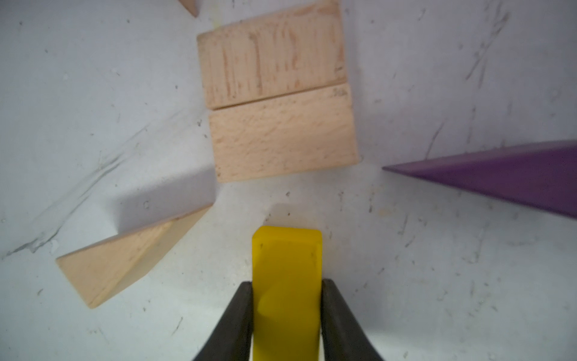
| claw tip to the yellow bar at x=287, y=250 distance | 2.5 cm |
